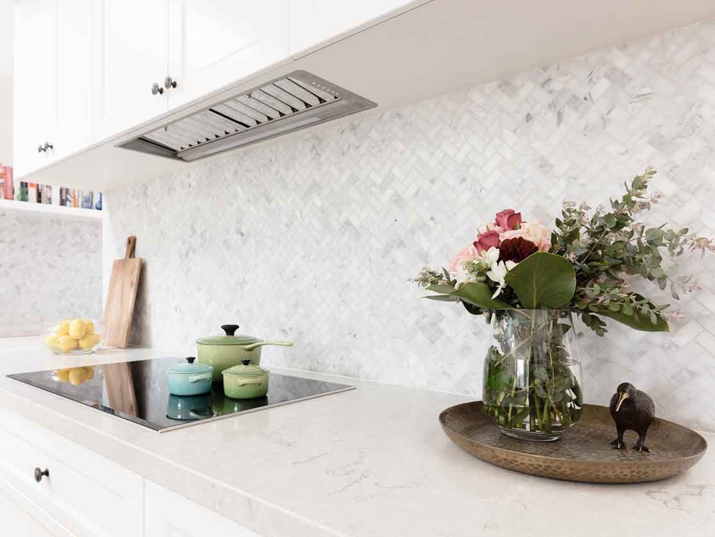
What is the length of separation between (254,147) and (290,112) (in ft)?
1.00

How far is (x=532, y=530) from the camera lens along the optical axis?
0.51 metres

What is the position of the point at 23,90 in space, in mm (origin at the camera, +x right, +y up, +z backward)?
(-1243, 665, -1781)

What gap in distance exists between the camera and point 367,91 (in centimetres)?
117

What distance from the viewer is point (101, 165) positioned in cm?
174

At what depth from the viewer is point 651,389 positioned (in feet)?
3.00

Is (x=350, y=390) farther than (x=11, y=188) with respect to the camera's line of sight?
No

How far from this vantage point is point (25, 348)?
73.2 inches

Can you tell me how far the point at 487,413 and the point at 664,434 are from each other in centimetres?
25

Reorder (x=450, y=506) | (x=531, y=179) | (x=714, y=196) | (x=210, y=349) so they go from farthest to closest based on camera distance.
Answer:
(x=210, y=349)
(x=531, y=179)
(x=714, y=196)
(x=450, y=506)

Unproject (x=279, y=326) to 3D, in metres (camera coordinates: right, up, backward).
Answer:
(-0.24, -0.17, -1.52)

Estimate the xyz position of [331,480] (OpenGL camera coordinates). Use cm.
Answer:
(-3, -27, -64)

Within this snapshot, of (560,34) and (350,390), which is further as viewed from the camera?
(350,390)

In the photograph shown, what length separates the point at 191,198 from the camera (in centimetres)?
183

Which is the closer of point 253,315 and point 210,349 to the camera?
point 210,349

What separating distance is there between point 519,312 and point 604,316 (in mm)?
259

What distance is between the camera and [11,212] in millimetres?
3478

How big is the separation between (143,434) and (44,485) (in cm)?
38

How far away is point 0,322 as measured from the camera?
137 inches

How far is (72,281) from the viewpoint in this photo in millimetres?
3943

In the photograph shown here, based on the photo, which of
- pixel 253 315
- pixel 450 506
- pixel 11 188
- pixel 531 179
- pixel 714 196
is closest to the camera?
pixel 450 506

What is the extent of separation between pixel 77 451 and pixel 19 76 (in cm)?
159

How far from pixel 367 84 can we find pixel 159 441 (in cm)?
84
